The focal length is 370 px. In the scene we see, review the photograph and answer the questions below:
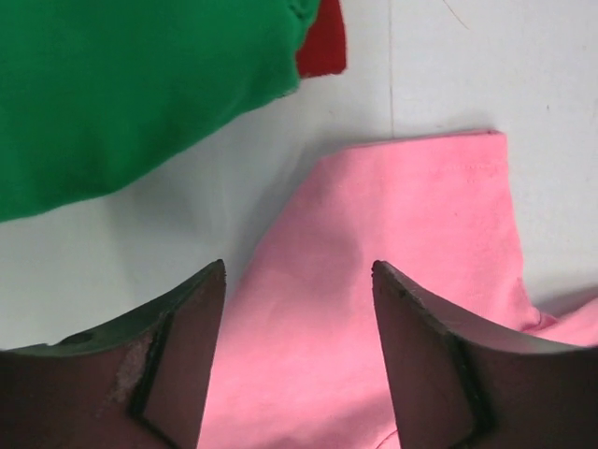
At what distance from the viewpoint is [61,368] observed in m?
0.05

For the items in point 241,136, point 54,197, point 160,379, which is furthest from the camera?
point 241,136

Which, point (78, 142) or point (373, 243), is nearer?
point (78, 142)

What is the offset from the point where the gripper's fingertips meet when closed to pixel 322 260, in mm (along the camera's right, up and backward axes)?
(11, 2, -20)

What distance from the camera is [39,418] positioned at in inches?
1.95

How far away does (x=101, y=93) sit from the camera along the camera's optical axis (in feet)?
0.31

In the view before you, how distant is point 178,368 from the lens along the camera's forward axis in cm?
9.4

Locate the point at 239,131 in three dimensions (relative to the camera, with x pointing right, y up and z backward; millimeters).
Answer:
(-27, 41, -155)

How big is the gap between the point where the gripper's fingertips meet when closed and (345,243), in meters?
0.03

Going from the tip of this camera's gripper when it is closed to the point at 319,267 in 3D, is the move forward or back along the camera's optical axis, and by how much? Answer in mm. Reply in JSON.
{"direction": "forward", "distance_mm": 20}

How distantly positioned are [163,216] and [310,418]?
119 millimetres

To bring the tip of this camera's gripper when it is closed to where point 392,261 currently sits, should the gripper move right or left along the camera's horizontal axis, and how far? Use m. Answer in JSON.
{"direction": "right", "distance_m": 0.045}

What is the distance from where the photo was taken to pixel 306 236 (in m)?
0.17

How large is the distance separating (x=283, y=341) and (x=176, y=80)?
4.81 inches

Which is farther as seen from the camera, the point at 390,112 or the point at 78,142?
the point at 390,112

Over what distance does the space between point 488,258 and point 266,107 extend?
0.13 metres

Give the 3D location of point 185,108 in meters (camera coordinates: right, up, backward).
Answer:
(-0.033, 0.033, -0.102)

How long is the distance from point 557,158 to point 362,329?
0.13 metres

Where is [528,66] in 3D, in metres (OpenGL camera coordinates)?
(0.106, 0.075, -0.169)

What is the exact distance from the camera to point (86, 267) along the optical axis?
15.5 centimetres

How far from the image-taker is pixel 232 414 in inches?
6.83

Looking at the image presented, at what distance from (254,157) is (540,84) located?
13.9 centimetres

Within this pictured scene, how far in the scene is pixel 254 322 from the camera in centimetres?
16.8

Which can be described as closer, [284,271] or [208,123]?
[208,123]

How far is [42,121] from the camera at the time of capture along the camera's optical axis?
92 mm

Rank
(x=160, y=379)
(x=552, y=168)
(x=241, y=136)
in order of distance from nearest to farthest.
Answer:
(x=160, y=379), (x=241, y=136), (x=552, y=168)

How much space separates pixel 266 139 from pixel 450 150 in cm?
8.5
